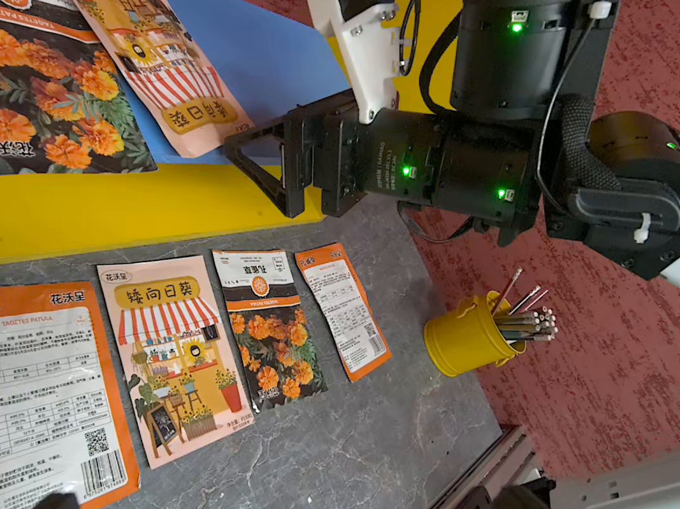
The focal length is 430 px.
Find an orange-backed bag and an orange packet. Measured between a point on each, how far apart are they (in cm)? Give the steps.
Orange-backed bag: at (44, 425), depth ≈ 31.3 cm
Orange packet: at (325, 266), depth ≈ 60.7 cm
Offset across the image ≈ 25.6 cm
Depth offset = 60.7 − 31.3 = 29.4 cm
Straight-line distance = √(offset across the image² + depth offset²) = √(25.6² + 29.4²) = 39.0 cm
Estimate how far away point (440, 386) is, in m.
0.670
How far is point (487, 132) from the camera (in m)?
0.255
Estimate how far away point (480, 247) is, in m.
0.800
